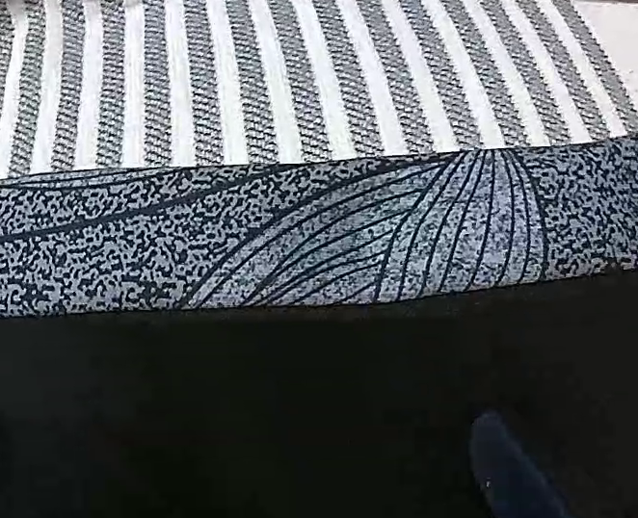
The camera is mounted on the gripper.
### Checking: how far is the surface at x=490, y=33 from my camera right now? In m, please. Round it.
0.17

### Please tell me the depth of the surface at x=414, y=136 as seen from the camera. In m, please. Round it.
0.15

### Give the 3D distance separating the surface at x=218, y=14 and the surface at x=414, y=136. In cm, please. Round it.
7

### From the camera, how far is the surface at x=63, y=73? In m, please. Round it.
0.16

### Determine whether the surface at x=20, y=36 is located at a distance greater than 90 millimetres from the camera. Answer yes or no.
Yes.

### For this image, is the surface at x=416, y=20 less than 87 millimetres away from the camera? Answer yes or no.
No.

